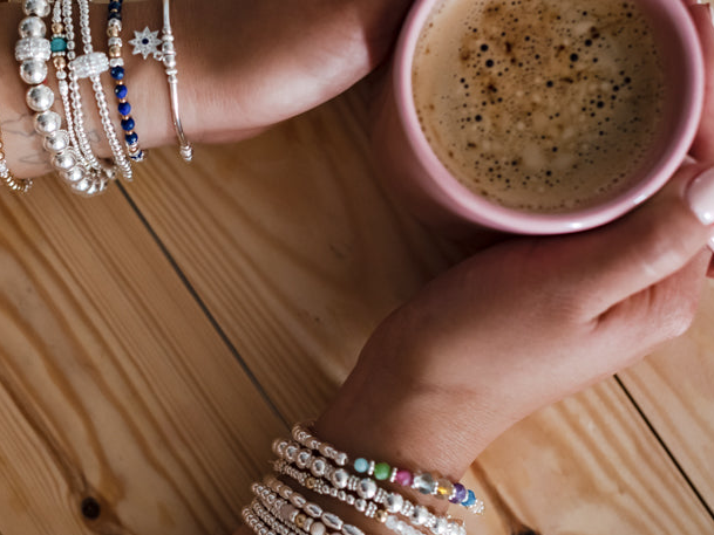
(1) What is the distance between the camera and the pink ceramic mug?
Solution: approximately 13.2 in
